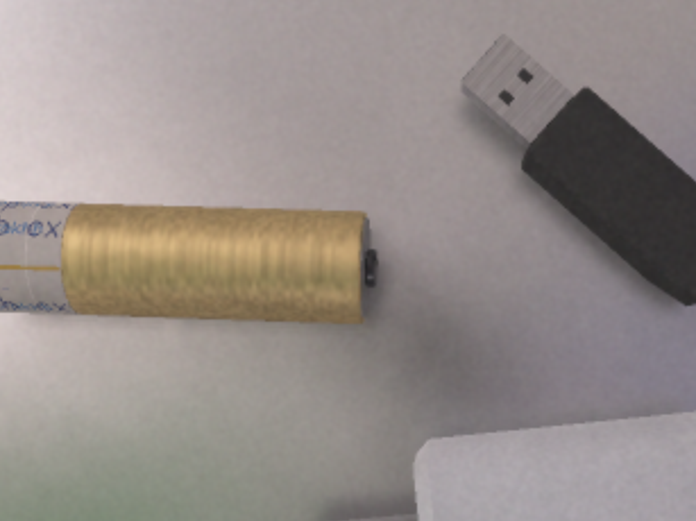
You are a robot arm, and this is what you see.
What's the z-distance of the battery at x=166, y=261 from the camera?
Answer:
11.7 cm
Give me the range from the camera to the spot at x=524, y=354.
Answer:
12.5 cm
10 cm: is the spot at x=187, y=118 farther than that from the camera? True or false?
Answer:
True
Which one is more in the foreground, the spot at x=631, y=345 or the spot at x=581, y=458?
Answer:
The spot at x=581, y=458
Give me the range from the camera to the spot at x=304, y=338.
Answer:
12.8 cm
